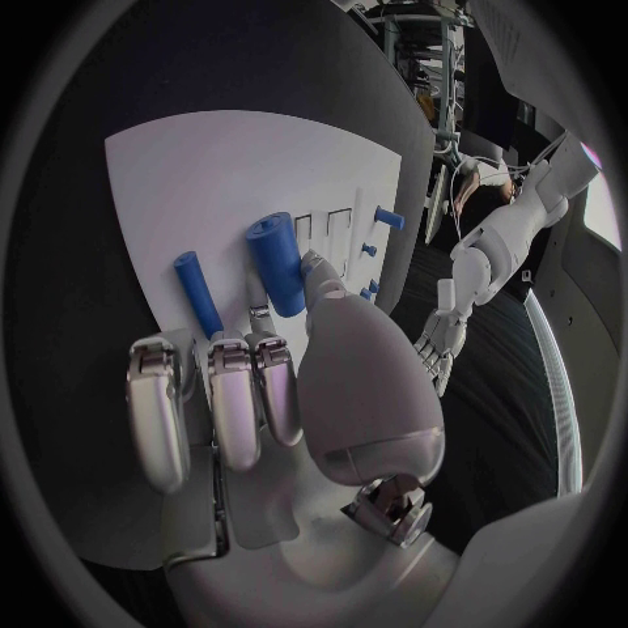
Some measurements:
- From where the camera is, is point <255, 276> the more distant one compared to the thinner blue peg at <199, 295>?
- yes
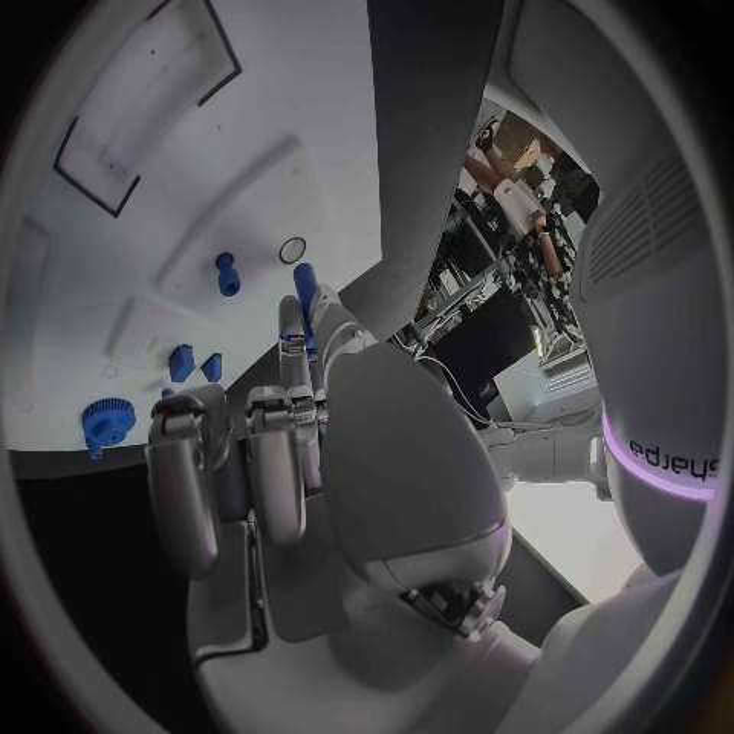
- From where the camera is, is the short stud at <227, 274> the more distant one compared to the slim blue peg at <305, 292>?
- no
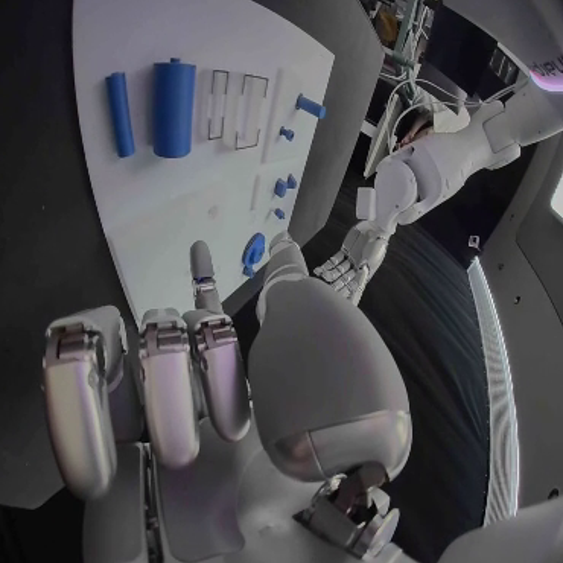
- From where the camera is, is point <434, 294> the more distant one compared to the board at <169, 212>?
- yes
